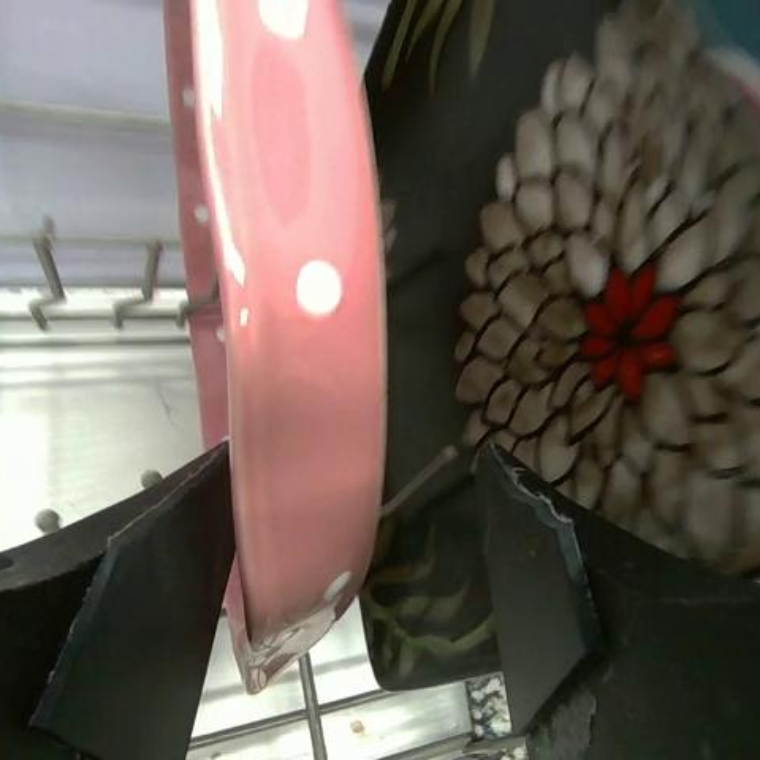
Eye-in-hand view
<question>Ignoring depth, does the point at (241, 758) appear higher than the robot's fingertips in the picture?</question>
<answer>No.</answer>
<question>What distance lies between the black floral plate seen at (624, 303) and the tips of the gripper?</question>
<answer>I'd put it at 6.9 cm.</answer>
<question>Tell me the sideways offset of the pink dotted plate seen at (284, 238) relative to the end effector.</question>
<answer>About 0.7 cm left.</answer>
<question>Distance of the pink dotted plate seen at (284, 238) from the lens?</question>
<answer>8.3 cm, roughly.</answer>
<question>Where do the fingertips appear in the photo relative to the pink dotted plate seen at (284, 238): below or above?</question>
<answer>The fingertips appear below the pink dotted plate seen at (284, 238) in the photo.</answer>
